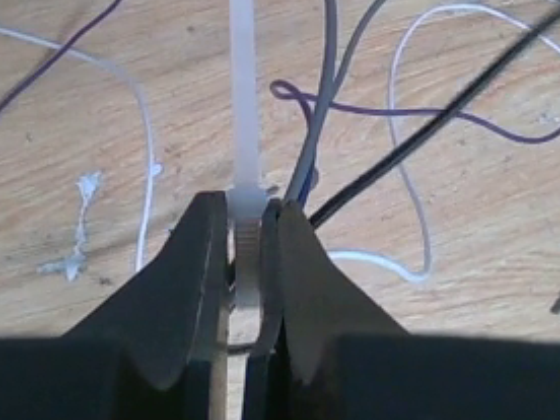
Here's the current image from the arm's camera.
<question>I want the one farther from the camera, the surface at x=102, y=199 or the surface at x=542, y=110.</question>
<answer>The surface at x=542, y=110.</answer>
<question>Length of the straight line joining the surface at x=321, y=141 and the surface at x=542, y=110 in inches? No need to be exact.</question>
<answer>4 inches.</answer>
<question>Depth to the surface at x=475, y=205, please. (Unit: inches) No need to be exact.</question>
<answer>13 inches.</answer>
<question>Estimate depth: the surface at x=276, y=90. (Unit: inches) No need to be exact.</question>
<answer>12 inches.</answer>
<question>What distance separates the surface at x=536, y=175 from the surface at x=102, y=199 in inches? No need to be exact.</question>
<answer>7 inches.</answer>
<question>distance camera the surface at x=321, y=141
(Unit: inches) No need to be exact.</question>
<answer>12 inches.</answer>
<question>Does the surface at x=451, y=51 sit beyond the 30 inches mark from the camera? Yes or no?</question>
<answer>No.</answer>
